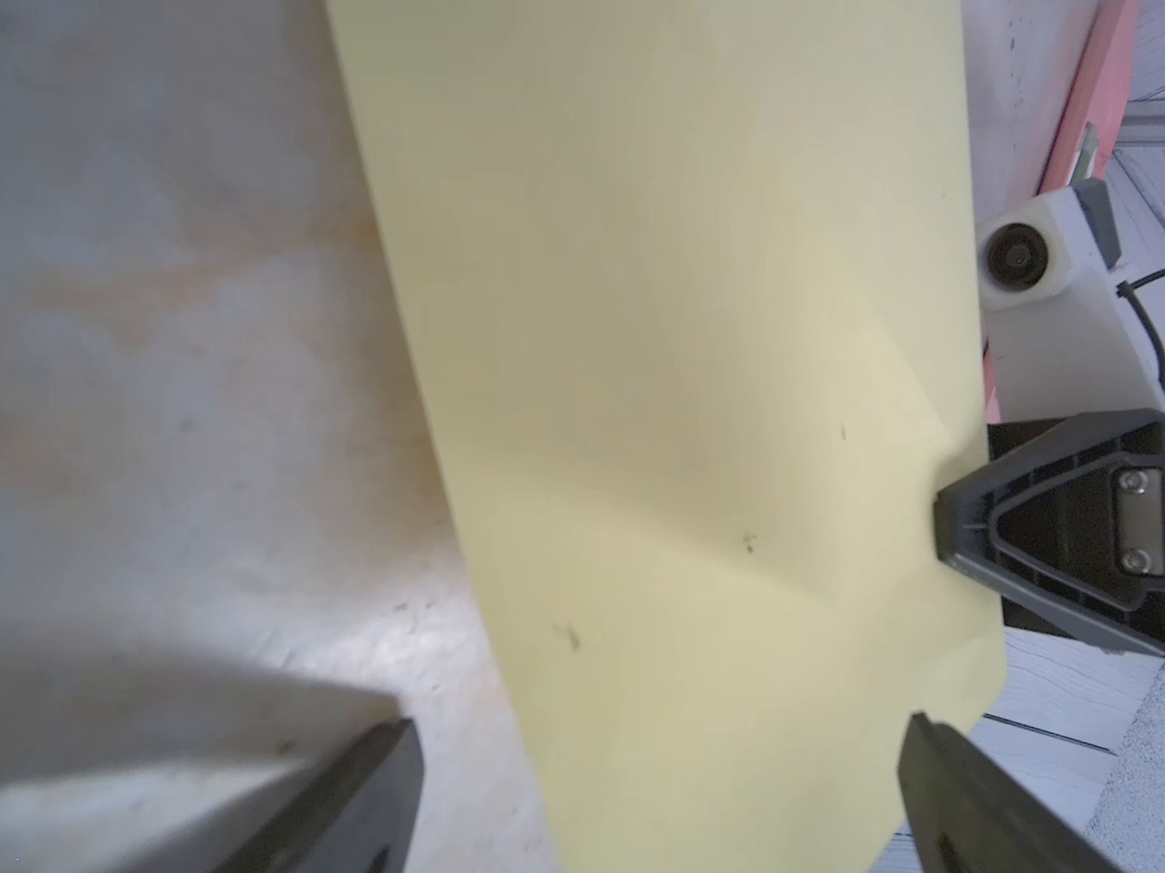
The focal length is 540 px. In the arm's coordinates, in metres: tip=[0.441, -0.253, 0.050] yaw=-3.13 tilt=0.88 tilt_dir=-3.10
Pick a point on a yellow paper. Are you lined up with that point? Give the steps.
Yellow paper: pixel (662, 111)
Going straight down, the gripper lands at: (527, 642)
Offset right in the picture ≈ 0.025 m
Offset up in the picture ≈ 0.093 m
Picture right, in the arm's axes = (cos(yaw), sin(yaw)) = (cos(-3.13), sin(-3.13)) = (-1.000, -0.012)
Picture up, in the arm's axes = (-sin(yaw), cos(yaw)) = (0.012, -1.000)
Move = offset right × picture right + offset up × picture up = 0.025 × (-1.000, -0.012) + 0.093 × (0.012, -1.000) = (-0.024, -0.093) m
Target = tip + move = (0.441, -0.253) + (-0.024, -0.093) = (0.417, -0.346) m
Distance to move = √((-0.024)² + (-0.093)²) = 0.096 m
Lined up (within 0.02 m)? 0.096 ≥ 0.02, so no
